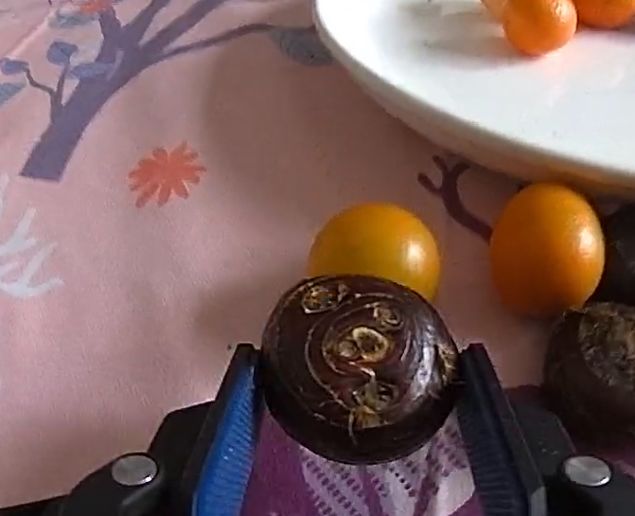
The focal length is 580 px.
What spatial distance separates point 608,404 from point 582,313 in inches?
1.13

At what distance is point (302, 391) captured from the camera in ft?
0.358

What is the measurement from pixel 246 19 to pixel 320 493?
0.257 meters

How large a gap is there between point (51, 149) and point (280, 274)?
0.435 ft

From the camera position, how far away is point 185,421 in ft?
0.317

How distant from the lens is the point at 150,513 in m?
0.076

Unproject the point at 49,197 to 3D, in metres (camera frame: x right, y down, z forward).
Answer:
(-0.110, -0.023, 0.220)

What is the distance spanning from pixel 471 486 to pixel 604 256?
75mm

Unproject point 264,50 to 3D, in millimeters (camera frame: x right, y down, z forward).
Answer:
(-28, -104, 281)

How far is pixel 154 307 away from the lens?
18.2 cm

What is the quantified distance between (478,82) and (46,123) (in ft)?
0.664

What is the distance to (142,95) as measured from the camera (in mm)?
262

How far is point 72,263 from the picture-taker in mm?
196

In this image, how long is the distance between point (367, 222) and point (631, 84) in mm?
174

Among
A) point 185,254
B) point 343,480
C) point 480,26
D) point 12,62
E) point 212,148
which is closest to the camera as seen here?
point 343,480

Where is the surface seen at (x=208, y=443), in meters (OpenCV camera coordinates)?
(-0.017, 0.030, 0.089)

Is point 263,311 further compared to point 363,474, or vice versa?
point 263,311

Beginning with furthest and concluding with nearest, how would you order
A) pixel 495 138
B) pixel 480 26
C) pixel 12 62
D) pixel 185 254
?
pixel 12 62
pixel 480 26
pixel 185 254
pixel 495 138

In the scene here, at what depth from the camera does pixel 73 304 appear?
18.4 cm

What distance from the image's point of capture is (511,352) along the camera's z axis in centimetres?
16.2

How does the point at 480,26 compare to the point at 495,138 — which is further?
the point at 480,26

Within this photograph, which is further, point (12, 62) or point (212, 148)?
point (12, 62)

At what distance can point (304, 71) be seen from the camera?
26.4 centimetres
